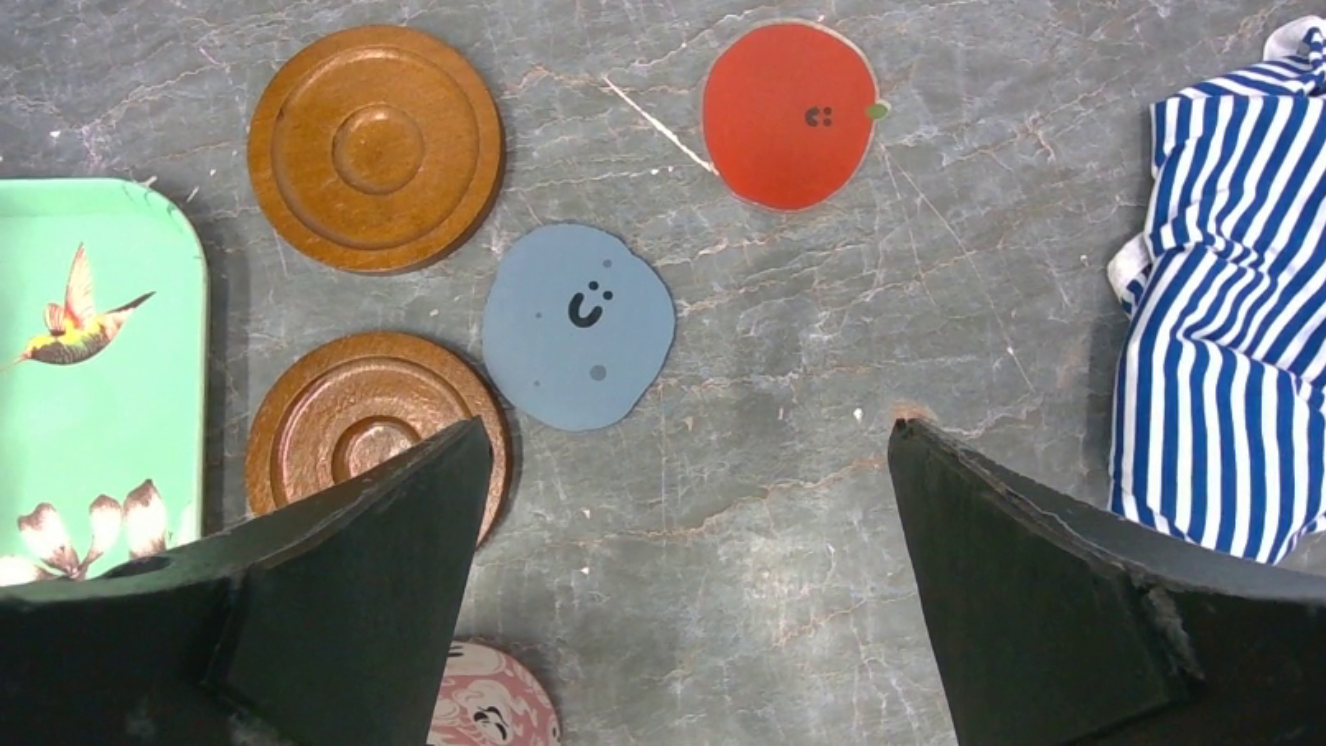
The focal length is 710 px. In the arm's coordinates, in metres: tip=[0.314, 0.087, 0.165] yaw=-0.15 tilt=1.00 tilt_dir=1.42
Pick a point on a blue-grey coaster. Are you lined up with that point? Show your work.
Blue-grey coaster: pixel (578, 308)
Spot straight below the gripper: (689, 433)
Error right in the picture ~ -0.048 m
Error up in the picture ~ 0.053 m
Picture right, in the arm's axes = (cos(yaw), sin(yaw)) = (cos(-0.15), sin(-0.15)) = (0.989, -0.149)
Picture up, in the arm's axes = (-sin(yaw), cos(yaw)) = (0.149, 0.989)
Move = error right * picture right + error up * picture up = -0.048 * (0.989, -0.149) + 0.053 * (0.149, 0.989) = (-0.040, 0.060) m
New position = tip + move = (0.314, 0.087) + (-0.040, 0.060) = (0.274, 0.147) m
Distance to move = sqrt((-0.040)**2 + 0.060**2) = 0.072 m
Lined up (within 0.02 m)? 0.072 >= 0.02, so no
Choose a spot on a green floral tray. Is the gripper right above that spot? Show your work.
Green floral tray: pixel (104, 275)
Spot straight below the gripper: (689, 433)
Error right in the picture ~ -0.254 m
Error up in the picture ~ 0.068 m
Picture right, in the arm's axes = (cos(yaw), sin(yaw)) = (cos(-0.15), sin(-0.15)) = (0.989, -0.149)
Picture up, in the arm's axes = (-sin(yaw), cos(yaw)) = (0.149, 0.989)
Move = error right * picture right + error up * picture up = -0.254 * (0.989, -0.149) + 0.068 * (0.149, 0.989) = (-0.241, 0.105) m
New position = tip + move = (0.314, 0.087) + (-0.241, 0.105) = (0.073, 0.192) m
Distance to move = sqrt((-0.241)**2 + 0.105**2) = 0.263 m
Lined up (within 0.02 m)? 0.263 >= 0.02, so no
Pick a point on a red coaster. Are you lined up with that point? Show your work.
Red coaster: pixel (496, 712)
Spot straight below the gripper: (689, 433)
Error right in the picture ~ -0.066 m
Error up in the picture ~ -0.096 m
Picture right, in the arm's axes = (cos(yaw), sin(yaw)) = (cos(-0.15), sin(-0.15)) = (0.989, -0.149)
Picture up, in the arm's axes = (-sin(yaw), cos(yaw)) = (0.149, 0.989)
Move = error right * picture right + error up * picture up = -0.066 * (0.989, -0.149) + (-0.096) * (0.149, 0.989) = (-0.080, -0.085) m
New position = tip + move = (0.314, 0.087) + (-0.080, -0.085) = (0.234, 0.002) m
Distance to move = sqrt((-0.080)**2 + (-0.085)**2) = 0.117 m
Lined up (within 0.02 m)? 0.117 >= 0.02, so no
